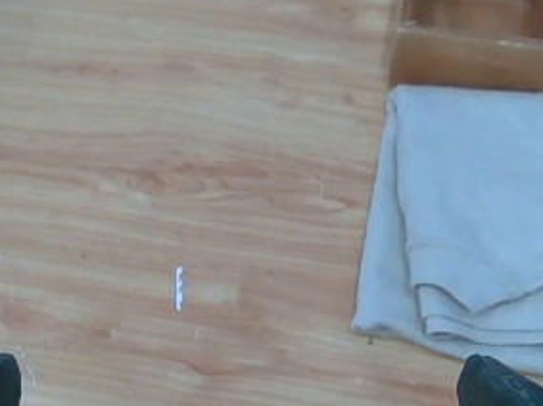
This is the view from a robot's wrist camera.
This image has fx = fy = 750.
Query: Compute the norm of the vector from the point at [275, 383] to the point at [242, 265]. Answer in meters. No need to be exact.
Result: 0.07 meters
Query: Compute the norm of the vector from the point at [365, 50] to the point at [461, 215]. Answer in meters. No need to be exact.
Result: 0.16 meters
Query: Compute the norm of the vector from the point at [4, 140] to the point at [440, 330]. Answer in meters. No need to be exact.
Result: 0.29 meters
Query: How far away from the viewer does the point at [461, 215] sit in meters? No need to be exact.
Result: 0.40 meters
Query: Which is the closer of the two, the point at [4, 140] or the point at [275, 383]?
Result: the point at [275, 383]
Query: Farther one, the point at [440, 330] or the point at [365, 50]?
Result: the point at [365, 50]
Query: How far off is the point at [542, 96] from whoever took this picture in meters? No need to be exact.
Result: 0.45 meters
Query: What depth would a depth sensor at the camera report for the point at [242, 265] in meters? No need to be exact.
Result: 0.42 meters
